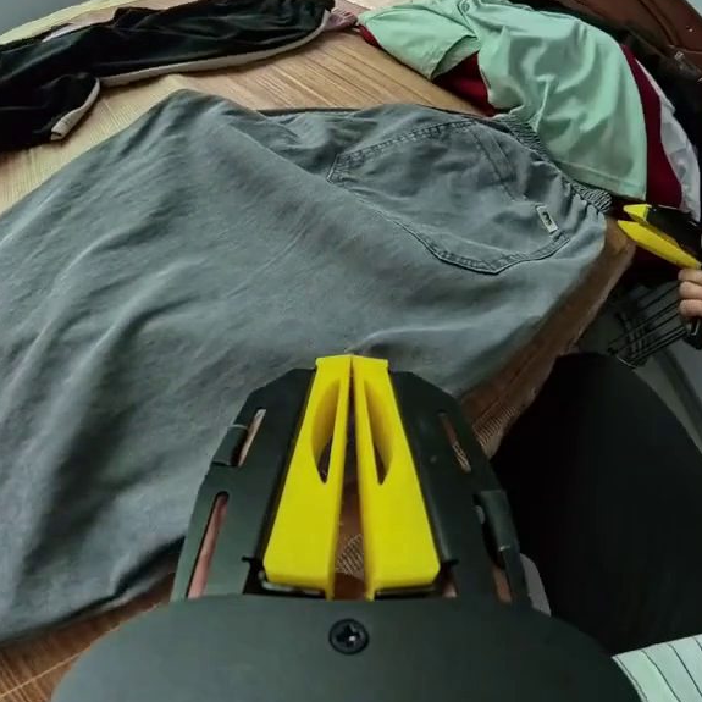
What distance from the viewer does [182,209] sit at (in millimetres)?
249

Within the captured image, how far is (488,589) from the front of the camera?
0.055m

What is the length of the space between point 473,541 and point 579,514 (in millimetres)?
257

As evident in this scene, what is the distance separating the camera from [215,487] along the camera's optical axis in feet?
0.242

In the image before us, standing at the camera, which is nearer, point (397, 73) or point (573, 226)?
point (573, 226)

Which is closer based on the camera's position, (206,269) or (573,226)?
(206,269)

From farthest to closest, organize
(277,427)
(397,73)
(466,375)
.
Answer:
(397,73), (466,375), (277,427)

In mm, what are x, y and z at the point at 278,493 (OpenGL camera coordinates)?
(-17, -33, -75)

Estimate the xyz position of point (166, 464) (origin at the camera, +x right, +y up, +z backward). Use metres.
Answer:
(-0.103, -0.062, -0.170)

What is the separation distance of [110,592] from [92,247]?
23.8 centimetres

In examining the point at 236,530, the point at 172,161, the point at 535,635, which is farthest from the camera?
the point at 172,161

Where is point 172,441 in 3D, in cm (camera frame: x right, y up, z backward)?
(-10.1, -5.0, -17.6)

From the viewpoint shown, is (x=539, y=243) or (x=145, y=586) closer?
(x=145, y=586)

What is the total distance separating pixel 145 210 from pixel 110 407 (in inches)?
6.51

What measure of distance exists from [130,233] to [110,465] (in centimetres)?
17.6

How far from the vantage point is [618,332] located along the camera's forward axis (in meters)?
1.153

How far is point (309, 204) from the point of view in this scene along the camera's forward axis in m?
0.269

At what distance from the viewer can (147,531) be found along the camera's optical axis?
14.8cm

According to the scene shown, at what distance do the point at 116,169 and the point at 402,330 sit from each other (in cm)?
29.5

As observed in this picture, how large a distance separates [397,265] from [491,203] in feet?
0.549

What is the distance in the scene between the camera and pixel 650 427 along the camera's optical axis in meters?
0.232

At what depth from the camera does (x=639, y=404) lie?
24.8 centimetres

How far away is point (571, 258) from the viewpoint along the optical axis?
0.302 metres
